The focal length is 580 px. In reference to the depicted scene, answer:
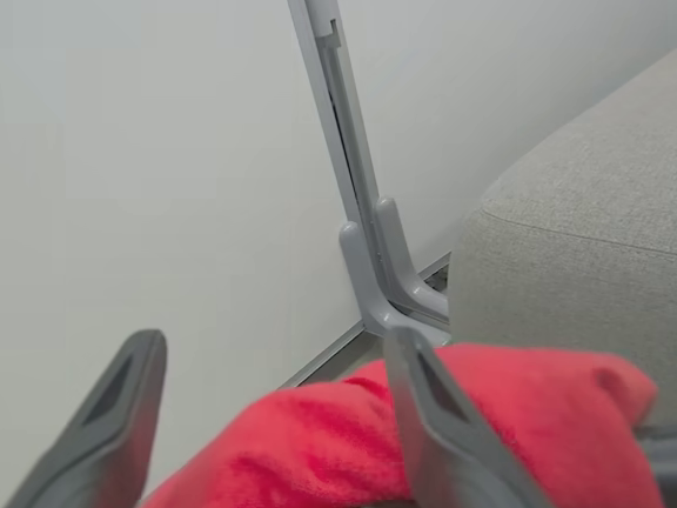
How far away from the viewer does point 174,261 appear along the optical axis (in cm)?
66.5

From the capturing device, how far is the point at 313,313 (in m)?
0.835

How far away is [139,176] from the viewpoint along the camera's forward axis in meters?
0.616

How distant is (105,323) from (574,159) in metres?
0.513

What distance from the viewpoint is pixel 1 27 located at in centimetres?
50.3

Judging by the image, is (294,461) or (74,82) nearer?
(294,461)

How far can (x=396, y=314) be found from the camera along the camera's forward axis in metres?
0.892

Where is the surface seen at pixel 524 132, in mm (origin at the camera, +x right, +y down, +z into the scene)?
(333, -217, 1082)

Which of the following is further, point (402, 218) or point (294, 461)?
point (402, 218)

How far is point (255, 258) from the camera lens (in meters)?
0.743

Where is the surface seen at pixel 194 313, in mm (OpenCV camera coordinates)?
(-178, 73, 696)

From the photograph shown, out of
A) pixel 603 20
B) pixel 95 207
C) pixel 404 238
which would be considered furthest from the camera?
pixel 603 20

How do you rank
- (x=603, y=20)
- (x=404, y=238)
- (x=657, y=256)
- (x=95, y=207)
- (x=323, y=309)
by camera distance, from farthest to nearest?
(x=603, y=20)
(x=404, y=238)
(x=323, y=309)
(x=95, y=207)
(x=657, y=256)

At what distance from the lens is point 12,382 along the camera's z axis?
1.839ft

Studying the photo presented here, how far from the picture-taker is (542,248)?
20.30 inches

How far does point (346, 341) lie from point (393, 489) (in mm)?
801

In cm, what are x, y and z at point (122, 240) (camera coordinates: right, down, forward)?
(-23.6, -1.5, 61.7)

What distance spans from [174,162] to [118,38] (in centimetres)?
13.7

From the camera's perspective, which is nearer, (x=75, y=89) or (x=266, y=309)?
(x=75, y=89)

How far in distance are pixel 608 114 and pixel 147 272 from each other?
526 mm

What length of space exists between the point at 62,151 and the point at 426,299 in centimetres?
58.5

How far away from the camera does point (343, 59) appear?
776 millimetres

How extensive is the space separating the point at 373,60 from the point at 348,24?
0.063m
